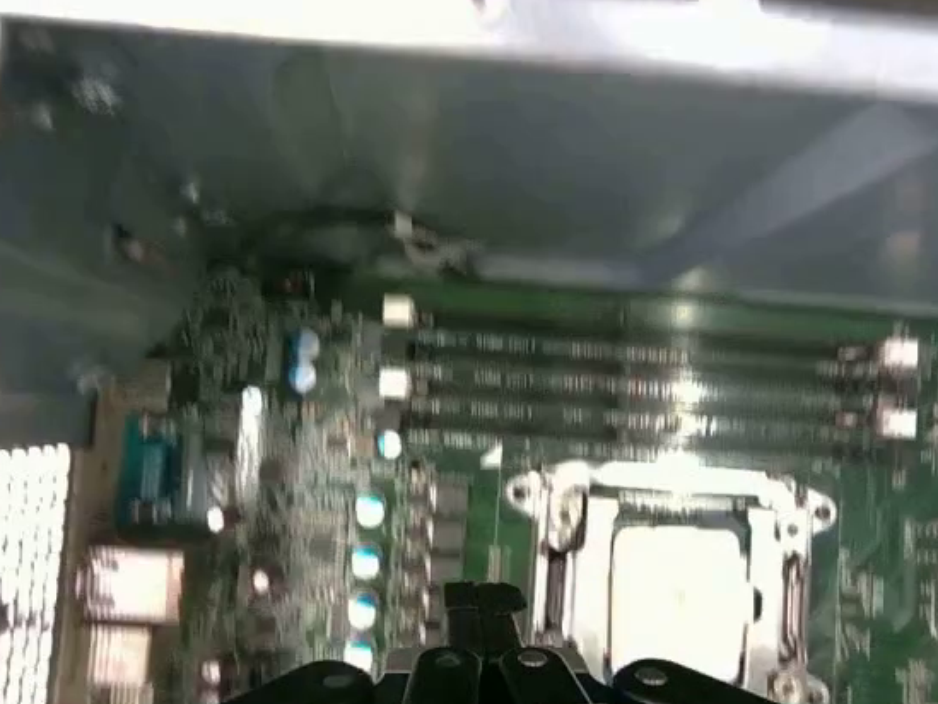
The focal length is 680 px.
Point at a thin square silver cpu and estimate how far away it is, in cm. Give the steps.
Pixel: (674, 580)
Edge pixels: (610, 594), (753, 606)
Span in pixels = sqrt((753 - 610)^2 + (606 - 594)^2) = 144 px
Real span: about 4.3 cm
Distance = focal length * real span / span in pixels = 680 * 4.3 / 144 = 20.3 cm
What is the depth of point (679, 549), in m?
0.197
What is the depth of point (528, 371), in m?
0.206
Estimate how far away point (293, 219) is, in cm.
14.6
